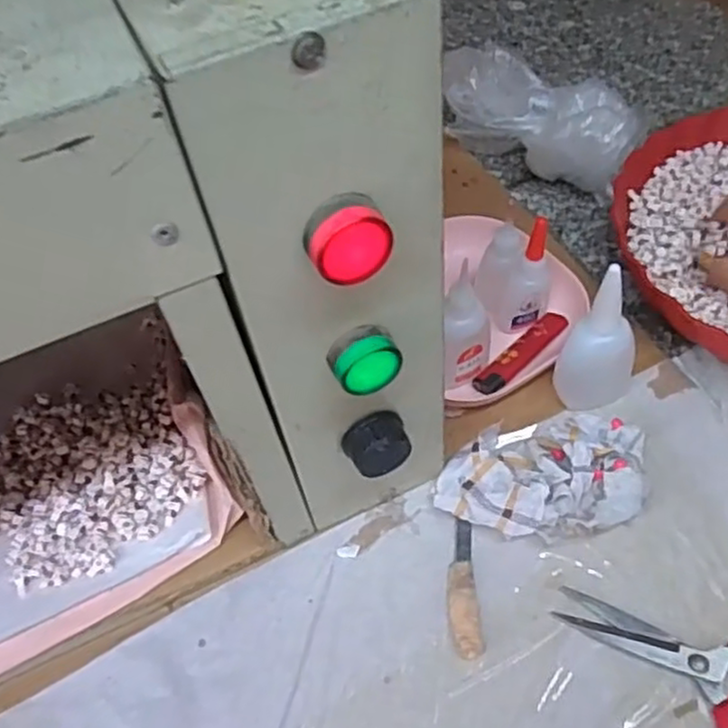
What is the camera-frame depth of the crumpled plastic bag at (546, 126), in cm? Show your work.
Edges: (443, 70), (642, 137)
Physical size parallel to the image plane ≈ 16.4 cm
Size in the image = √((642 − 443)² + (137 − 70)²) = 210 px
Focal length ≈ 720 px
Distance from the camera = focal length × physical size ÷ size in the image = 720 × 16.4 ÷ 210 = 56.2 cm
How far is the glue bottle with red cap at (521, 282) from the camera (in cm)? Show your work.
Edges: (545, 218), (513, 333)
Physical size parallel to the image plane ≈ 7.4 cm
Size in the image = √((545 − 513)² + (333 − 218)²) = 119 px
Distance from the camera = focal length × physical size ÷ size in the image = 720 × 7.4 ÷ 119 = 44.8 cm
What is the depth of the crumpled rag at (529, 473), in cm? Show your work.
Edges: (433, 499), (643, 461)
Physical size parallel to the image plane ≈ 11.6 cm
Size in the image = √((643 − 433)² + (499 − 461)²) = 213 px
Distance from the camera = focal length × physical size ÷ size in the image = 720 × 11.6 ÷ 213 = 39.2 cm
